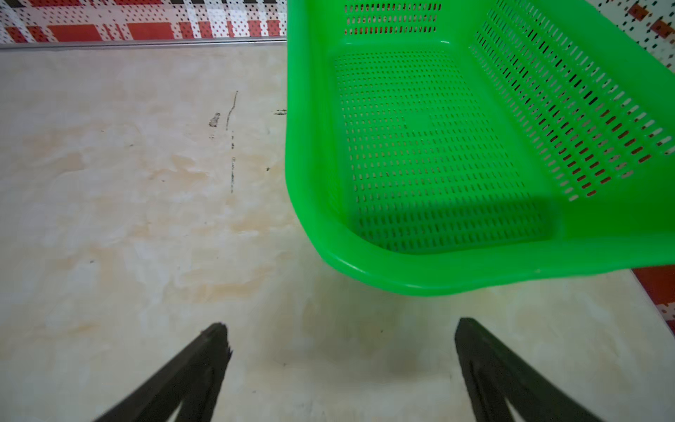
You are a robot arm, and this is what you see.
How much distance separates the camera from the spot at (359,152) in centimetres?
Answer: 24.5
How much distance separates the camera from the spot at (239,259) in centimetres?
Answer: 19.4
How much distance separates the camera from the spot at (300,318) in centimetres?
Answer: 17.4
